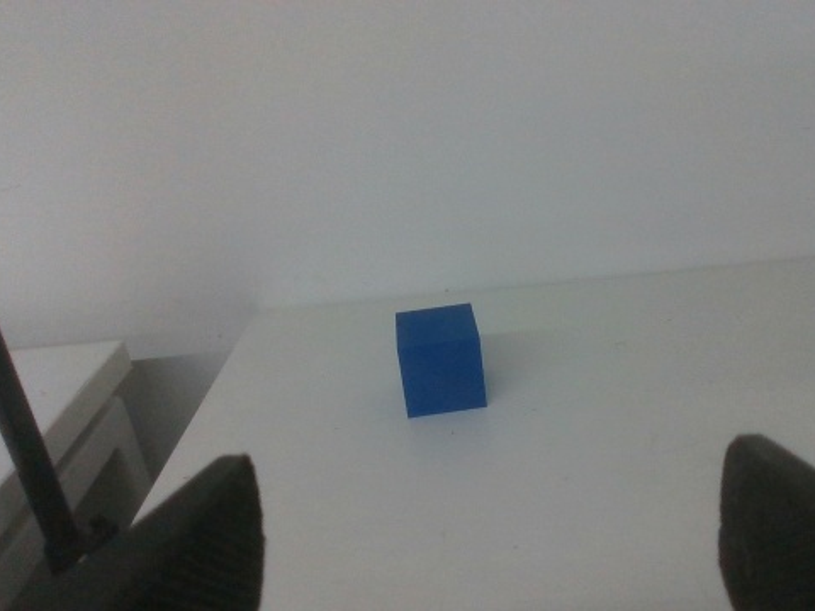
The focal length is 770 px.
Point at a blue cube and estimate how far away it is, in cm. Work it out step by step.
Location: (438, 330)
Opposite edges: (433, 309), (448, 412)
Span in the image = √((448 - 433)² + (412 - 309)²) = 104 px
Physical span ≈ 6.9 cm
Depth = focal length · physical span / span in the image = 770 · 6.9 / 104 = 51.1 cm
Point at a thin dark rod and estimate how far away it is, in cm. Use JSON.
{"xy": [65, 543], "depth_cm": 48.0}
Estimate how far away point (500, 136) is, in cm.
61.0
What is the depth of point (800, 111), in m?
0.602
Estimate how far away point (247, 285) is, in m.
0.667
